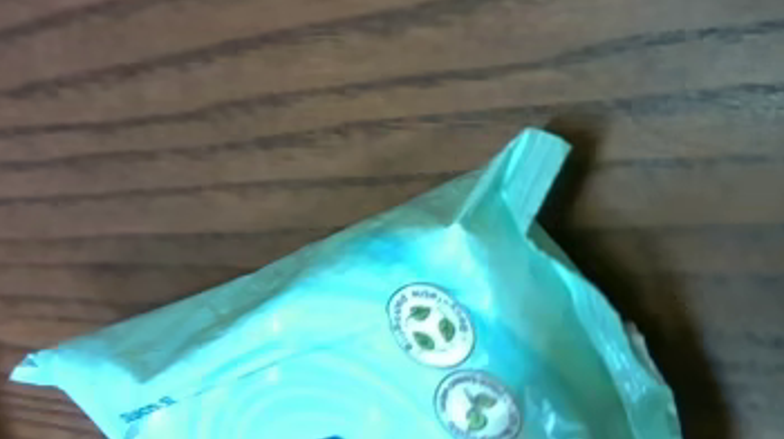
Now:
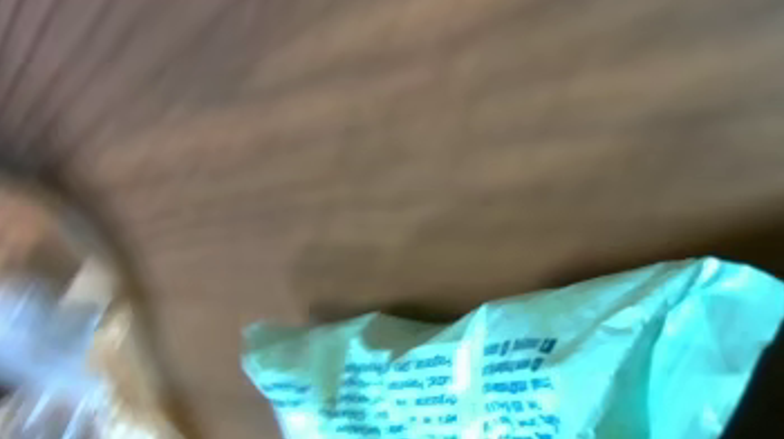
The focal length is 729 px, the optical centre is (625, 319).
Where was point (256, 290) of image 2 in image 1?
out of view
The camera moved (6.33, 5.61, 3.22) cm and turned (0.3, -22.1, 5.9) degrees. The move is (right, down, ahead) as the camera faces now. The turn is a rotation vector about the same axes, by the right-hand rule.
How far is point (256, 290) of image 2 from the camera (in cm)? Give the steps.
In image 1: out of view, so can't triangulate
Depth by eye ≈ 16.9 cm
